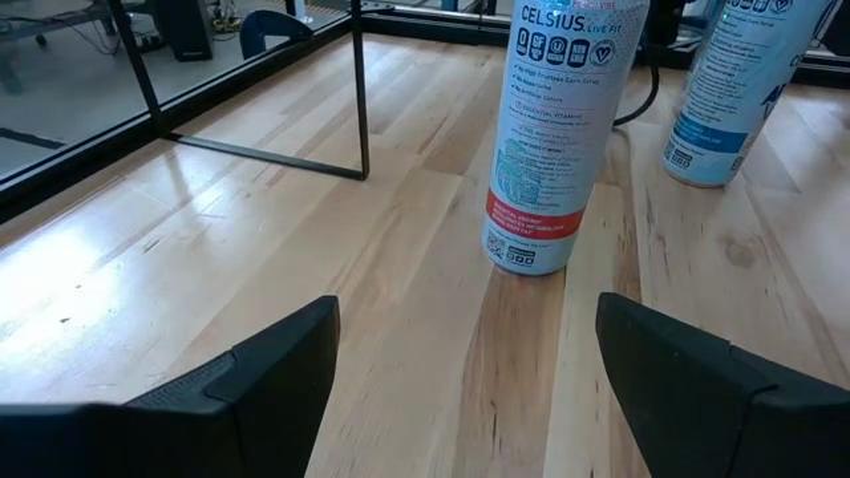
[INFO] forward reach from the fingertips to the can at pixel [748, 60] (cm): 22.0
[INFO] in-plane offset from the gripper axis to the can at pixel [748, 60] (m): right: 0.208, up: 0.073
